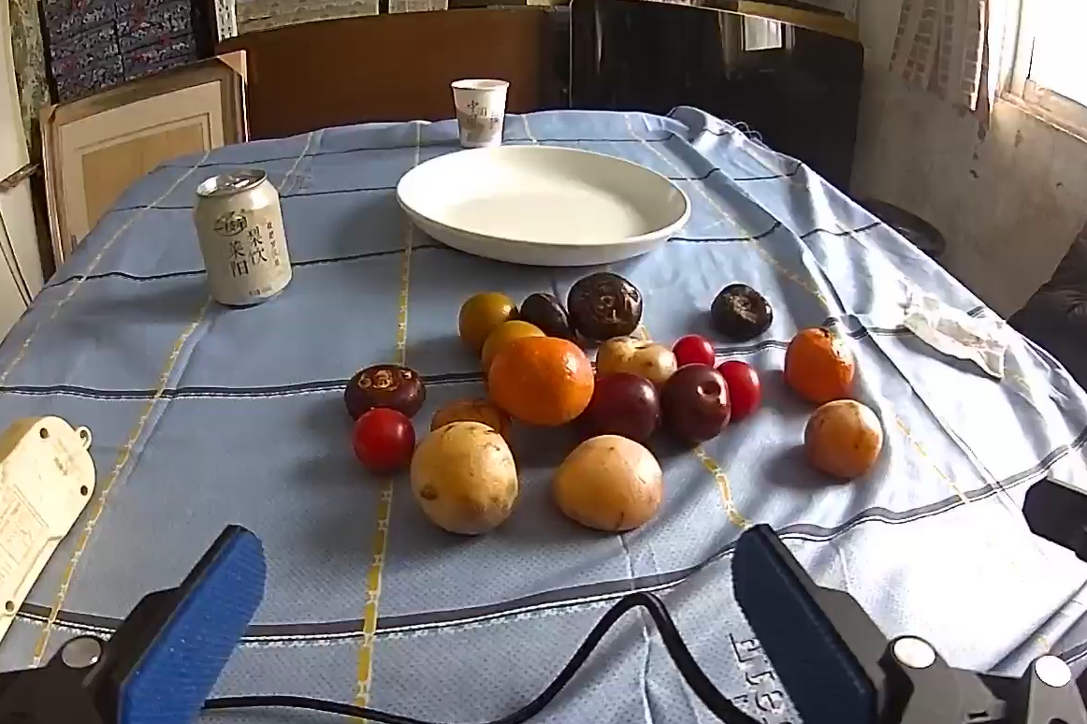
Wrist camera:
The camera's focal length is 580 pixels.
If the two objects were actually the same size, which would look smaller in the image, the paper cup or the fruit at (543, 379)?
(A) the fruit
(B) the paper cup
B
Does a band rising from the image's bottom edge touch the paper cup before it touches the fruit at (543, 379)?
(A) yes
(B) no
B
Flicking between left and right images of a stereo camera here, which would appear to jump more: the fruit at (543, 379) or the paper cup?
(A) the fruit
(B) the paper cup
A
